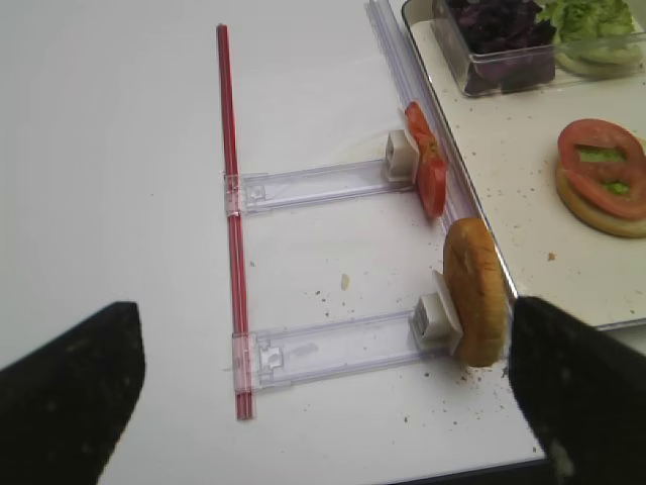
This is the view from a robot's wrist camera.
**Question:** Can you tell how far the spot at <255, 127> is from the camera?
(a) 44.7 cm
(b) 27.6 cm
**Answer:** a

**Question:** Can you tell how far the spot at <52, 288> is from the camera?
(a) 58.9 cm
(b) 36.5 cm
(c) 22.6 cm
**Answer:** b

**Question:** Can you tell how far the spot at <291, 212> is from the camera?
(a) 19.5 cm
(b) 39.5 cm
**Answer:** b

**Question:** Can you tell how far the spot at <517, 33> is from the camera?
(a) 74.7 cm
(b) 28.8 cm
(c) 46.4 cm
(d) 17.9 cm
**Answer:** c

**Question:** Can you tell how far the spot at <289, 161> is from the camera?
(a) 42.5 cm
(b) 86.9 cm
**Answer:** a

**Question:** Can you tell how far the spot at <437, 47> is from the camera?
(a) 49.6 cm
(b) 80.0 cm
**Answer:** a

